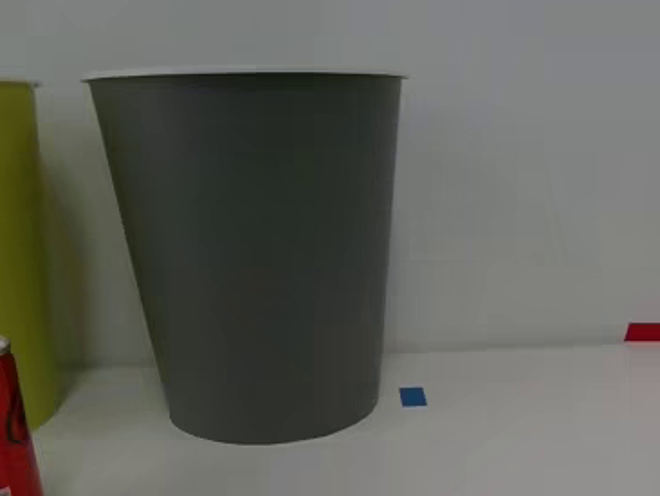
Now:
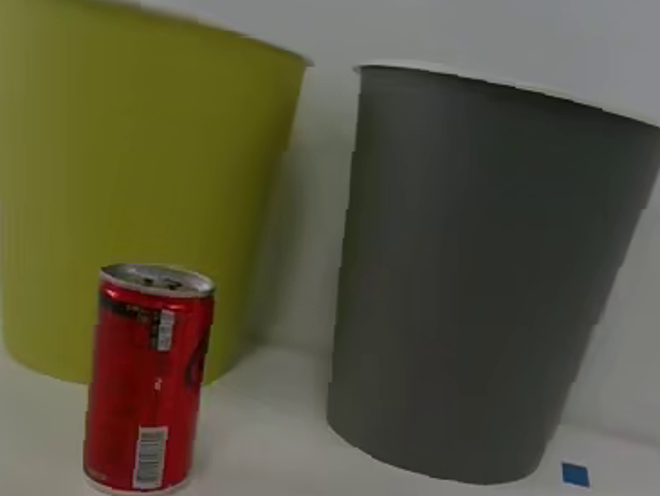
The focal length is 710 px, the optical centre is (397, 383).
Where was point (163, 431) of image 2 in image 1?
[5, 493]
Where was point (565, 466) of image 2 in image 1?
[402, 391]
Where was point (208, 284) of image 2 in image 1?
[2, 340]
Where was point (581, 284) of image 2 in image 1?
[358, 232]
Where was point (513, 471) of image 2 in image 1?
[351, 415]
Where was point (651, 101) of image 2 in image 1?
[377, 40]
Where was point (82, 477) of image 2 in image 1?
out of view
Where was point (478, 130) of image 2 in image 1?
[217, 120]
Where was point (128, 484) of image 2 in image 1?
out of view
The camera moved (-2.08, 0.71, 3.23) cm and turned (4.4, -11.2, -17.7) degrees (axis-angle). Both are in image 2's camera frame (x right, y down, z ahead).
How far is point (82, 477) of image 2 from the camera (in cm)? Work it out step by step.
In image 1: out of view, so can't triangulate
Depth by eye ≈ 34.9 cm
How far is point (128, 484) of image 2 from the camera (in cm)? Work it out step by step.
In image 1: out of view, so can't triangulate
Depth by eye ≈ 33.5 cm
